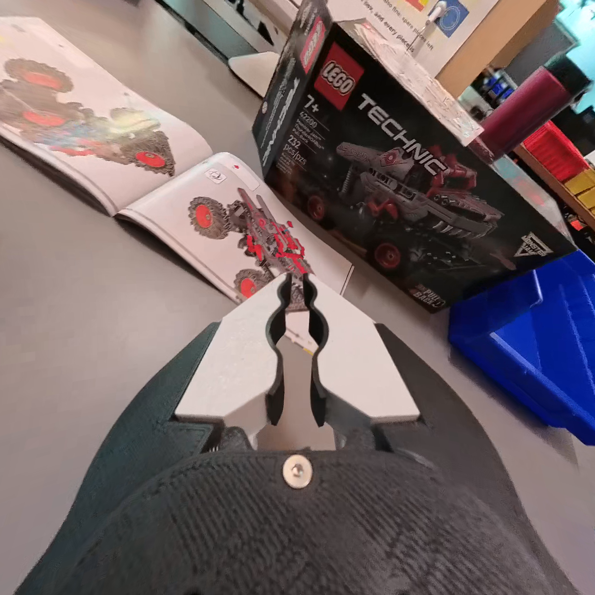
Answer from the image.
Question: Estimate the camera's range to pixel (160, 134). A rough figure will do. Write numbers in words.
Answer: twenty-three centimetres

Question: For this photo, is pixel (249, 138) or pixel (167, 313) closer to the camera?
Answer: pixel (167, 313)

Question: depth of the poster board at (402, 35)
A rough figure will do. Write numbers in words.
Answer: twenty-six centimetres

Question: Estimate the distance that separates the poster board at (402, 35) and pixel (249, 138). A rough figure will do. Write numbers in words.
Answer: nineteen centimetres

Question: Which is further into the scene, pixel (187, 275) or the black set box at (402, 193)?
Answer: the black set box at (402, 193)

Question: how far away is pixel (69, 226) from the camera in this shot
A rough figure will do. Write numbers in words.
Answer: seventeen centimetres

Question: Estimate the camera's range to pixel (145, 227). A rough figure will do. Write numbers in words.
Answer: eighteen centimetres

